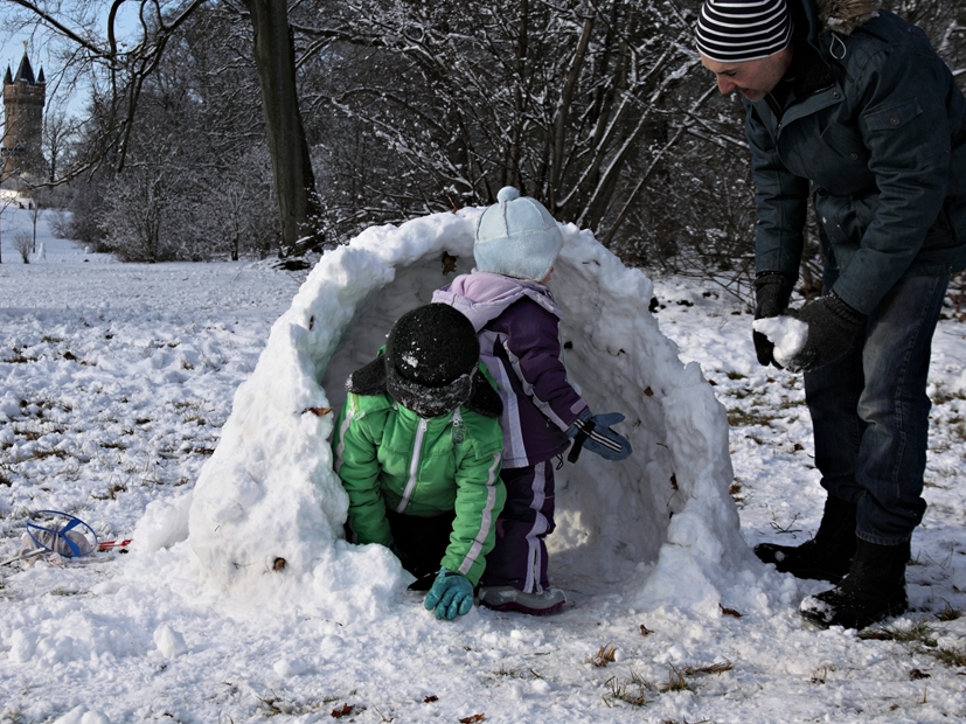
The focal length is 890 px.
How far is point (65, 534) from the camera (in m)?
3.402
